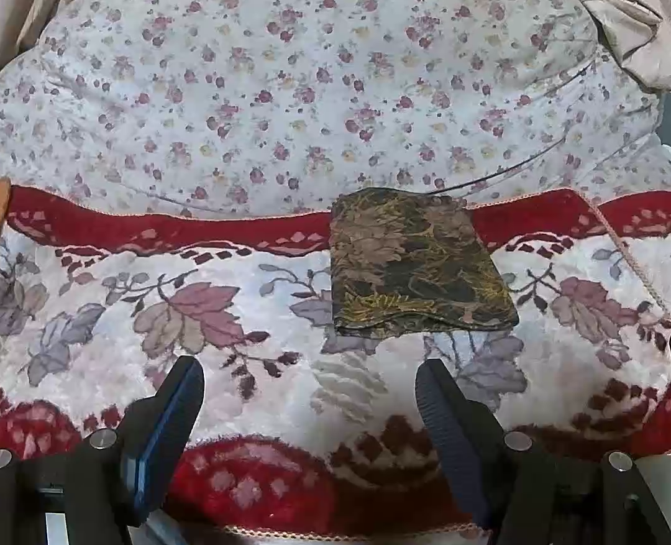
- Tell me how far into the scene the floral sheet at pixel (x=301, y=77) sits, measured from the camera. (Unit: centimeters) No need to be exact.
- 62 centimeters
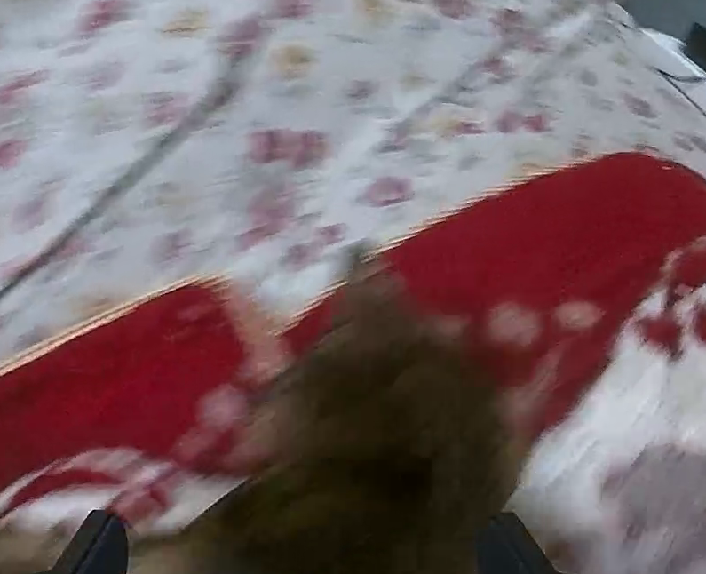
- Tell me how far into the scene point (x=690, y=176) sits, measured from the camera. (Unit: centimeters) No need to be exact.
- 28 centimeters
